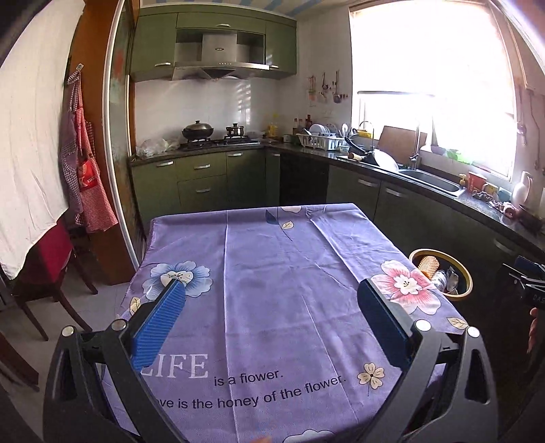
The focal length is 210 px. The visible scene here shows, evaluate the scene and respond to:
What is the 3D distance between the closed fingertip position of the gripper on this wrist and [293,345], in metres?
0.192

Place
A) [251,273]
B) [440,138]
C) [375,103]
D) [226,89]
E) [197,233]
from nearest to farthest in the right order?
[251,273]
[197,233]
[440,138]
[375,103]
[226,89]

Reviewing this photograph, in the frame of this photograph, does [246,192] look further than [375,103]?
Yes

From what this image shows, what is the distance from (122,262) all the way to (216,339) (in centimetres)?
135.7

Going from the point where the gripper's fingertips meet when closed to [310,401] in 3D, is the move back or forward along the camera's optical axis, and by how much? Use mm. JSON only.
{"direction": "forward", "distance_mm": 50}

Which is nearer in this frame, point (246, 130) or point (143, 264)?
point (143, 264)

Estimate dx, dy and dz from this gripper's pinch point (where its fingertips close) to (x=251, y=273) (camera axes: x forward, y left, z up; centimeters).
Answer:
(27.4, 3.7, -6.3)

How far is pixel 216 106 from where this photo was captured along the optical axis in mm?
2073

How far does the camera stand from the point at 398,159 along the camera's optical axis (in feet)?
4.155

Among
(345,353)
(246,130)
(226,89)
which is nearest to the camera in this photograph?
(345,353)

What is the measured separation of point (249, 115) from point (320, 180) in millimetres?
1467

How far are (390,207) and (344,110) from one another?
1.227m

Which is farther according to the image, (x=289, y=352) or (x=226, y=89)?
(x=226, y=89)

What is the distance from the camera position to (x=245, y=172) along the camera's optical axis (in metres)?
2.007

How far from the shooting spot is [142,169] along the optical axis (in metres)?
1.517

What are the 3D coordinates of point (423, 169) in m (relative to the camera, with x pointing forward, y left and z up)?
(1.159, -1.079, 0.381)

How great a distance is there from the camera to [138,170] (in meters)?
1.502

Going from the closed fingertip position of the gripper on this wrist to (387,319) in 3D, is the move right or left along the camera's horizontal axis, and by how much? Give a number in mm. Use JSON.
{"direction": "right", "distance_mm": 50}

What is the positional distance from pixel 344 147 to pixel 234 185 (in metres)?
1.085

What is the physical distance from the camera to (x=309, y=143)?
178.6 centimetres

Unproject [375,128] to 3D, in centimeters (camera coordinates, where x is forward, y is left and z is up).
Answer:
(154.6, -92.5, 83.2)

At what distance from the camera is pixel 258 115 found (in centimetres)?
235.1

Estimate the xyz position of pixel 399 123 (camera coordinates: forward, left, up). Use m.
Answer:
(1.332, -1.044, 0.814)

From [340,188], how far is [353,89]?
1089 millimetres

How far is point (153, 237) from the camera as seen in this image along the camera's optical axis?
1.685ft

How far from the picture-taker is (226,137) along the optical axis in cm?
211.4

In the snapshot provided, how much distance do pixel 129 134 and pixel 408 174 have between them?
7.556 feet
